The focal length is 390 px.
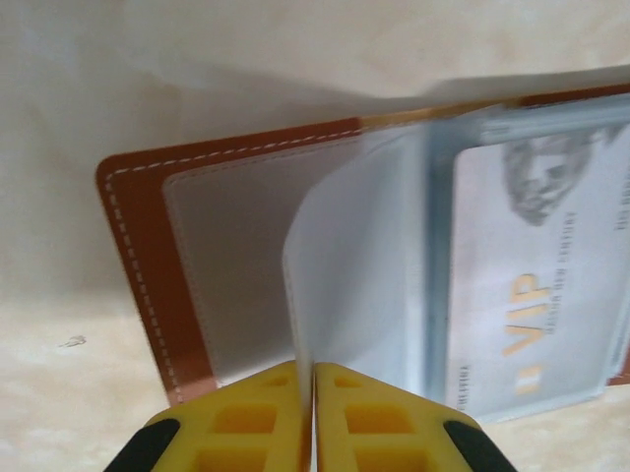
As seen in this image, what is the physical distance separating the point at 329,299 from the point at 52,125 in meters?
0.079

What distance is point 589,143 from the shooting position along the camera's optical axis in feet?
0.298

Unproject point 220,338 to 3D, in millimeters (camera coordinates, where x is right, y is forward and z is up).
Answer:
(-23, 103, -27)

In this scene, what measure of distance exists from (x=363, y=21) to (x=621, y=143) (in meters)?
0.068

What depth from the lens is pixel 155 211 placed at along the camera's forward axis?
0.291 feet

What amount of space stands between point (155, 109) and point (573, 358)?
140mm

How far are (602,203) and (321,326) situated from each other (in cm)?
7.9

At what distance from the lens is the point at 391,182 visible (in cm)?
9.8

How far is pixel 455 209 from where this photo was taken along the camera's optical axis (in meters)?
0.093

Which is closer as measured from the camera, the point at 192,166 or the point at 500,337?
the point at 192,166

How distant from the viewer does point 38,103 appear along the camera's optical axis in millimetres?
86

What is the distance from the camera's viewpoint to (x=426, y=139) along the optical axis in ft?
0.312

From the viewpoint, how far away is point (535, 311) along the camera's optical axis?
10.9cm

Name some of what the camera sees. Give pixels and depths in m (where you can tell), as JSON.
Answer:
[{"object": "pale VIP card", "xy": [533, 294], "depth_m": 0.106}, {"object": "open card holder", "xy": [138, 246]}, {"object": "clear sleeve", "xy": [345, 275]}]

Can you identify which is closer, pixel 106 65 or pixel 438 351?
pixel 106 65

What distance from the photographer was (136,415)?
0.408ft

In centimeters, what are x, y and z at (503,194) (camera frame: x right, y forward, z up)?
(4.7, 9.3, 1.1)

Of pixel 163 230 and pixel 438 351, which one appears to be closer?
pixel 163 230
